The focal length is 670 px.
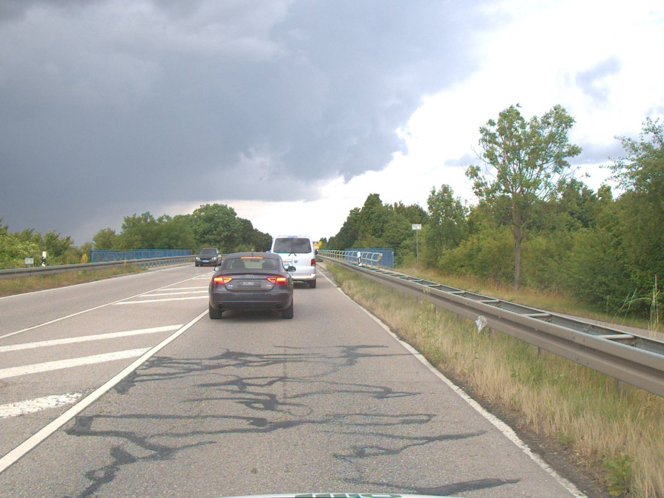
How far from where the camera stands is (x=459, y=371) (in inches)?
324

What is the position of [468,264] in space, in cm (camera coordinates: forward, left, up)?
(3204, -648, -70)

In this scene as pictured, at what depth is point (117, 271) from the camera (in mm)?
35048

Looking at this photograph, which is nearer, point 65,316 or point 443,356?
point 443,356

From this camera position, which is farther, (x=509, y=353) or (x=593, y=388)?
(x=509, y=353)

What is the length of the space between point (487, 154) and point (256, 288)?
11.9m

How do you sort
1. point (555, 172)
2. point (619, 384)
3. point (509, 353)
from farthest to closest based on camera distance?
point (555, 172), point (509, 353), point (619, 384)

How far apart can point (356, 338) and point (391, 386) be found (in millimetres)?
3879

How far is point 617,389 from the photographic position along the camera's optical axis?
6088mm

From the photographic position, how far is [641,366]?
5369mm

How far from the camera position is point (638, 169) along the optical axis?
13441 millimetres

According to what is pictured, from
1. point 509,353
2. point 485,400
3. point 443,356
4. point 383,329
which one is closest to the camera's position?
point 485,400

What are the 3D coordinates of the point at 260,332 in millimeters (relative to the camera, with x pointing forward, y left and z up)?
(12317, 1316, -1465)

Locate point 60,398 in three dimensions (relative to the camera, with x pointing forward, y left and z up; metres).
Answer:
(6.77, 2.77, -1.45)

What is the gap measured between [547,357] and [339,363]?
270 centimetres

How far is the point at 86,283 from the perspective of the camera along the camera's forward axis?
28.9 m

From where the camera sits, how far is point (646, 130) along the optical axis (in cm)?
1271

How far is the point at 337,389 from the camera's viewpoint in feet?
24.9

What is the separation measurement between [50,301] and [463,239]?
64.5 feet

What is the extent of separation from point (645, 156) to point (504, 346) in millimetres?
6195

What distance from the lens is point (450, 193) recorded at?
3822 cm

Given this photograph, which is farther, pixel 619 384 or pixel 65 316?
pixel 65 316

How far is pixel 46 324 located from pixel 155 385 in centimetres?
690
